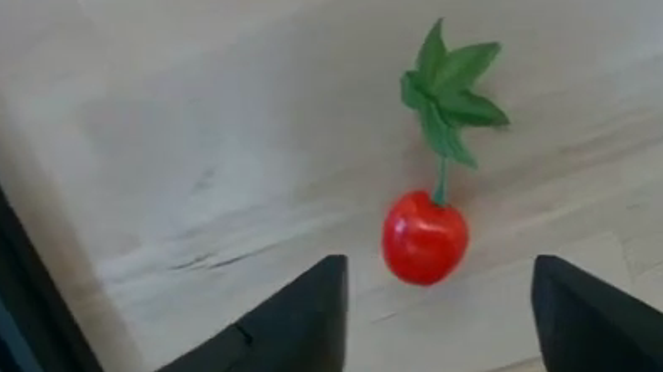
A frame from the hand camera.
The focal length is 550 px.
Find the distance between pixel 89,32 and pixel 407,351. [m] approximately 0.134 m
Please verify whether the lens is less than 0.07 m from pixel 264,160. no
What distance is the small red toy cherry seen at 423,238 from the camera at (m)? approximately 0.145 m
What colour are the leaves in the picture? The leaves are green.
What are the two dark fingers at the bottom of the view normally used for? They are gripper fingers, normally used for grasping and picking things up.
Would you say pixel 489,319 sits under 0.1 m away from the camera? no
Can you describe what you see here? A shiny cherry-like fruit with a stem and a cluster of leaves lies on a light wooden surface. Two dark gripper fingers reach in from the bottom edge, and something dark is partly visible at the left edge.
